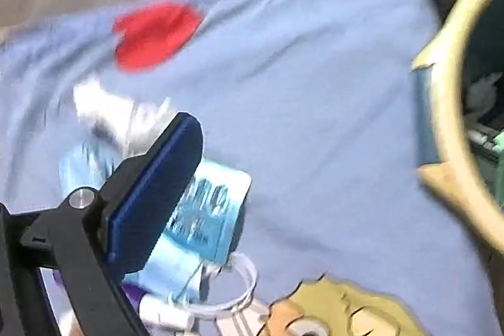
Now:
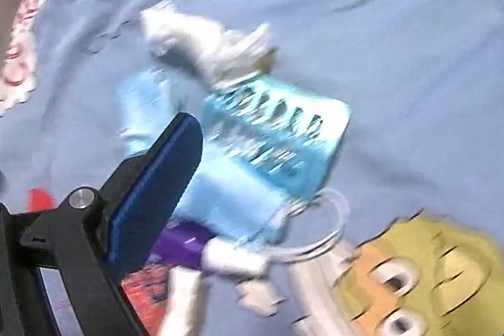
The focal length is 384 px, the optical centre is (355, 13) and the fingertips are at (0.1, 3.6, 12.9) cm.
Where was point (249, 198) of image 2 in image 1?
[169, 261]
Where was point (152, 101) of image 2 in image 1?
[84, 176]
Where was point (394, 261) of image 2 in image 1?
[306, 319]
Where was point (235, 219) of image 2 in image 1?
[159, 279]
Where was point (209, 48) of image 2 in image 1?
[122, 127]
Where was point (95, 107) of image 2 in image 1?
[46, 177]
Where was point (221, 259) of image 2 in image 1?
[155, 313]
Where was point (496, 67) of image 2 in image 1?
[395, 127]
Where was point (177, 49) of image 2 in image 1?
[100, 126]
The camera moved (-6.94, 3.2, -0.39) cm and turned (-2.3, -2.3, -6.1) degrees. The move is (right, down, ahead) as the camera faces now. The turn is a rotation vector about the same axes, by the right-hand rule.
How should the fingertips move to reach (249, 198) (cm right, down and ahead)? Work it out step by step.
In image 1: (169, 261)
Lens distortion: too large to triangulate
Depth by eye ≈ 21.0 cm
Right of the camera ≈ -6.5 cm
Down from the camera ≈ 11.4 cm
Offset = (right, down, depth) - fingertips = (-6.5, 11.4, 21.0) - (0.1, 3.6, 12.9) = (-6.6, 7.8, 8.1) cm
If I closed now, would that point be between the fingertips? no
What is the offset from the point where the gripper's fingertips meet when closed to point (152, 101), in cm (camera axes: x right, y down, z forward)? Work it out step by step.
In image 1: (84, 176)
Lens distortion: too large to triangulate
Depth by eye ≈ 23.7 cm
Right of the camera ≈ -14.2 cm
Down from the camera ≈ 6.1 cm
Offset = (right, down, depth) - fingertips = (-14.2, 6.1, 23.7) - (0.1, 3.6, 12.9) = (-14.3, 2.5, 10.8) cm
If I closed now, would that point be between the fingertips? no
